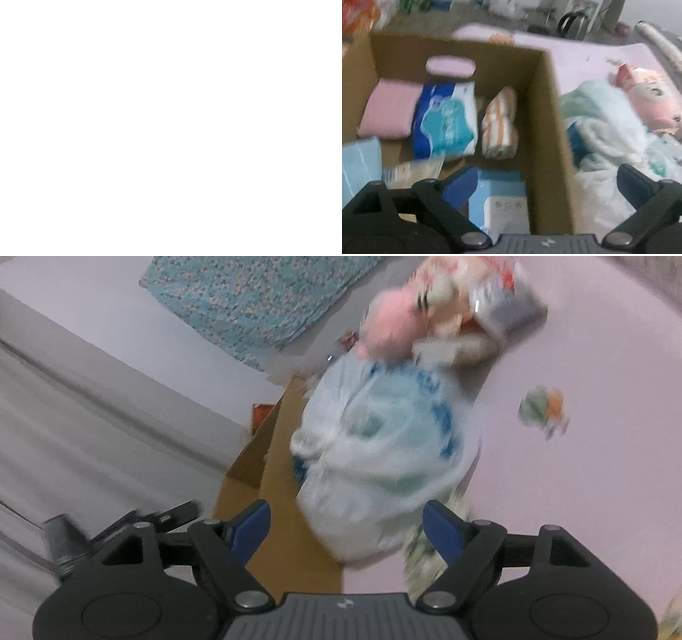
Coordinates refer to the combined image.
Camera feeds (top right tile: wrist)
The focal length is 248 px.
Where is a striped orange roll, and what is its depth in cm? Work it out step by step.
Pixel: (500, 129)
Endpoints: (481, 123), (514, 123)
Size in pixels = 514 − 481 = 33 px
Actual size ≈ 4.6 cm
Depth = focal length × actual size ÷ size in pixels = 248 × 4.6 ÷ 33 = 34.6 cm
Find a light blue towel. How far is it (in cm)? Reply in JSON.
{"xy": [351, 175], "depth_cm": 21.2}
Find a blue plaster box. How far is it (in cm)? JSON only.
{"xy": [502, 201], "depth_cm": 28.1}
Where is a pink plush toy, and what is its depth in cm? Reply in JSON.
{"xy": [653, 103], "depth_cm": 37.8}
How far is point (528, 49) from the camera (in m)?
0.358
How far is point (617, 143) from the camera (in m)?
0.295
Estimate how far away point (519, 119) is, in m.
0.376
